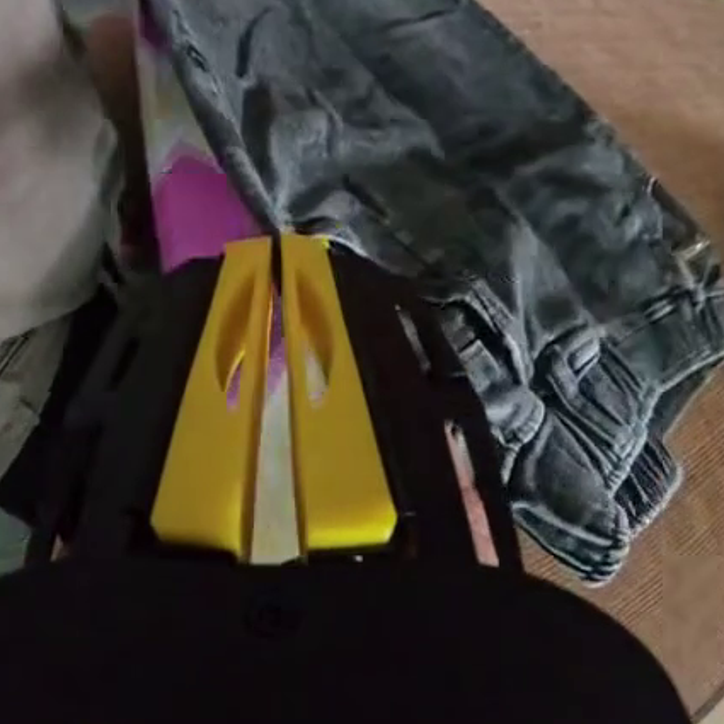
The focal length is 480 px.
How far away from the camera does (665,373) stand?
20.02 inches

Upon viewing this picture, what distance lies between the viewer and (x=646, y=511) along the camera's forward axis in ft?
1.585

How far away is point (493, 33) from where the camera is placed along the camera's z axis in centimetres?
68.2

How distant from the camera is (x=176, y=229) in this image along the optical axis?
0.467 metres

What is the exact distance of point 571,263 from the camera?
545mm

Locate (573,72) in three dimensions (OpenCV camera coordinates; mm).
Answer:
(396, -476, 709)

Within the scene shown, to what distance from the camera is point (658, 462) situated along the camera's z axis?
0.487m

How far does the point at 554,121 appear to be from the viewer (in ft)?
2.068

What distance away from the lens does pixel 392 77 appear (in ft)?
2.017

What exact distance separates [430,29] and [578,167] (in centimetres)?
33.6

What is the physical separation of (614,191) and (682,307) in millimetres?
180

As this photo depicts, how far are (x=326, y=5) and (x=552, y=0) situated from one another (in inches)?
20.68

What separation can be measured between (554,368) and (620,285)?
0.163m

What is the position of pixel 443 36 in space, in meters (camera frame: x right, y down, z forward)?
(0.154, -0.513, 0.661)

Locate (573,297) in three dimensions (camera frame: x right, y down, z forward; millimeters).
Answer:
(237, -62, 516)

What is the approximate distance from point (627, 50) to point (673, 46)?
20.1 centimetres

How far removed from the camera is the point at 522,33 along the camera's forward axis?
28.34 inches

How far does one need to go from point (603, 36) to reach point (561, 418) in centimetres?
82.4
